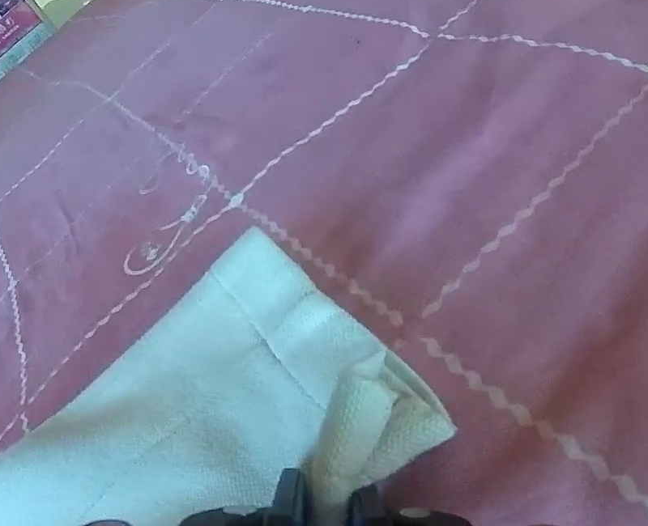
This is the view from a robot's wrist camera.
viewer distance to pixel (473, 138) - 22.9 cm
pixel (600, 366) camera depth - 14.0 cm
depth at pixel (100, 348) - 26.5 cm
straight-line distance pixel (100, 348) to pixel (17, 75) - 93.1 cm
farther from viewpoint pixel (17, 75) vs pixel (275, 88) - Pixel (17, 75)
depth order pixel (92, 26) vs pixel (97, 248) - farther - Pixel (92, 26)
